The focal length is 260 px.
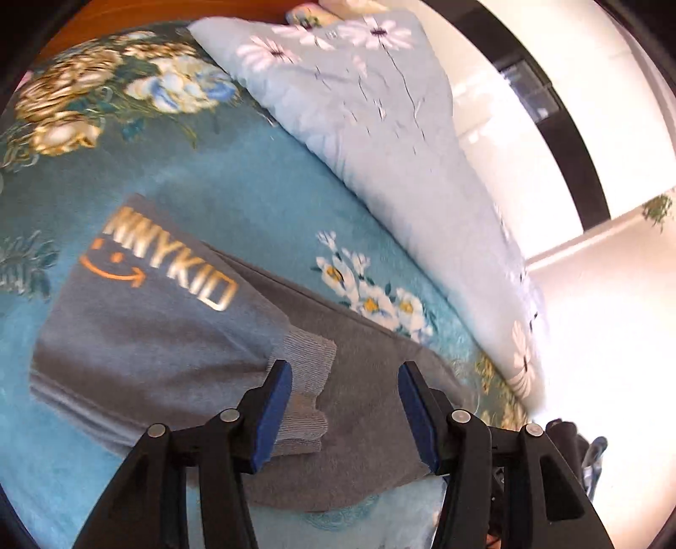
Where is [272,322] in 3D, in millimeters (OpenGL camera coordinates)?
(-50, -18, -183)

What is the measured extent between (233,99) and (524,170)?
1.708 m

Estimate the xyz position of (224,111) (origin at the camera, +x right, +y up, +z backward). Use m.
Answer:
(-0.176, 0.279, -0.286)

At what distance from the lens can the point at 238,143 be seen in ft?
0.942

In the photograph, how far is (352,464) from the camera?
217 millimetres

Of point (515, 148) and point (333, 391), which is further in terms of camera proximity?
point (515, 148)

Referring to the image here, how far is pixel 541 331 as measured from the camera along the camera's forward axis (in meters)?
1.043

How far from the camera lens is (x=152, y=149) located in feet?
0.666

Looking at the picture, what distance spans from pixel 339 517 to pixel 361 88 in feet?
2.553

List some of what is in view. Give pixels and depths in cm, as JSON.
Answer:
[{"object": "teal floral blanket", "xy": [254, 203], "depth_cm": 27.7}, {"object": "grey garment", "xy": [169, 330], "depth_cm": 15.4}, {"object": "light blue flowered pillow", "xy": [380, 127], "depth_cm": 48.7}]

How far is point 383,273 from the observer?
1.263ft

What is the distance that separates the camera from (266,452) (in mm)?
71

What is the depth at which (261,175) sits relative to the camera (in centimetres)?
29.7

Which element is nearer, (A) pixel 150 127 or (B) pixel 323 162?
(A) pixel 150 127

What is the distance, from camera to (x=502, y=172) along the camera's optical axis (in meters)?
1.306

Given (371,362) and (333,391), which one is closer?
(333,391)

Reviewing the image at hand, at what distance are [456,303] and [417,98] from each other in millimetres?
665

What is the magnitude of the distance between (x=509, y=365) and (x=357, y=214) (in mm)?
509
